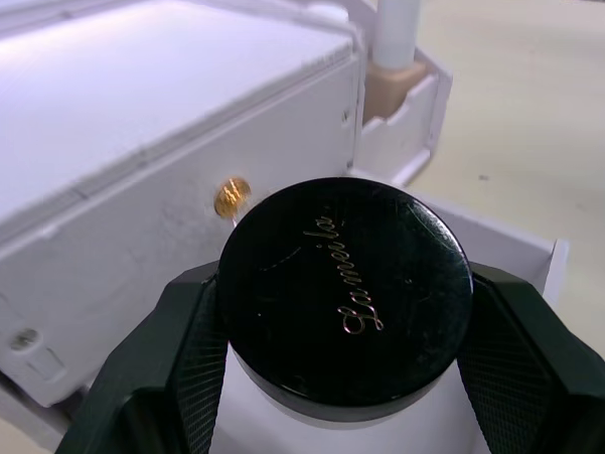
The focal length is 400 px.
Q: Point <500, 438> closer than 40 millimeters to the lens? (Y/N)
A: N
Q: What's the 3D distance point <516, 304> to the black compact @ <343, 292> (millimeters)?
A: around 31 millimeters
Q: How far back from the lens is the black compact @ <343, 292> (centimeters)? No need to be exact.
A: around 7 centimeters
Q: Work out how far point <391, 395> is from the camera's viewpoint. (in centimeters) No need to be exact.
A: around 7 centimeters
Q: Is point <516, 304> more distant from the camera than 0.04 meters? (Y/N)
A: Y
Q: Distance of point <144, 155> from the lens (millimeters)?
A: around 93 millimeters
